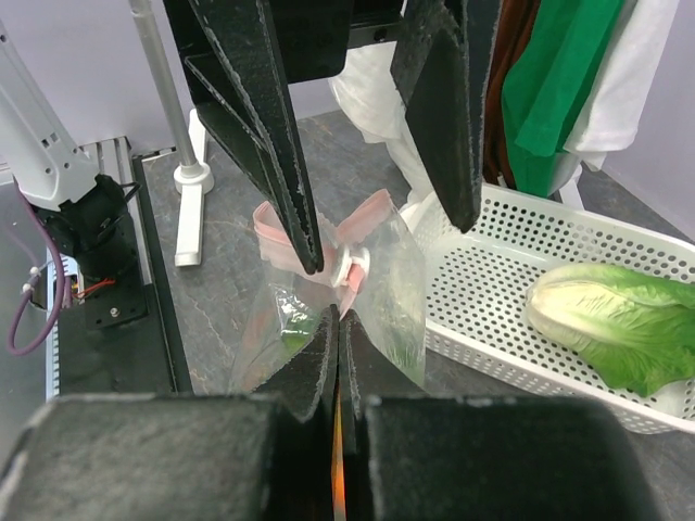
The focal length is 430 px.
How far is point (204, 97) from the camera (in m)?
0.151
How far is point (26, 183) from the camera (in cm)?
41.5
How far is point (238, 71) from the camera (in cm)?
10.7
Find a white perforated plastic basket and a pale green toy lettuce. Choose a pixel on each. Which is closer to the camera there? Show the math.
White perforated plastic basket: at (481, 270), depth ≈ 56.5 cm
Pale green toy lettuce: at (626, 320), depth ≈ 42.6 cm
Depths: 42.6 < 56.5
Closer: pale green toy lettuce
